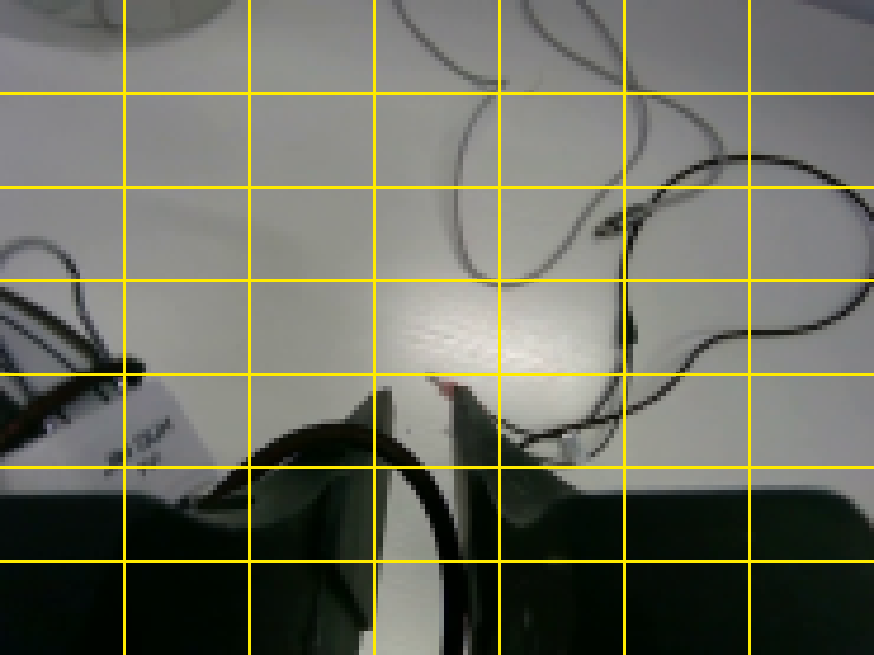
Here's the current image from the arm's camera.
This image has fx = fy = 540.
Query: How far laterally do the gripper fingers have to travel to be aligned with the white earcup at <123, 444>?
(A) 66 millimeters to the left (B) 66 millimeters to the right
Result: A
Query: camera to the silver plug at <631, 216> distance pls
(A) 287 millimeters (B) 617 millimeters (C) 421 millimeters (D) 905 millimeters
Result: C
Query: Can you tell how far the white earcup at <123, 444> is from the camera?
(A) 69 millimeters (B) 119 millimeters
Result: B
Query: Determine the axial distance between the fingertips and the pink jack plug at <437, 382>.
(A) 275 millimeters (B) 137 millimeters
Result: B
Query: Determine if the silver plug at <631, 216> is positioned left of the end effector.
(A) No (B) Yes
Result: A
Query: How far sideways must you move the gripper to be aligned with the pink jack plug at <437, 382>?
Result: 4 millimeters to the right
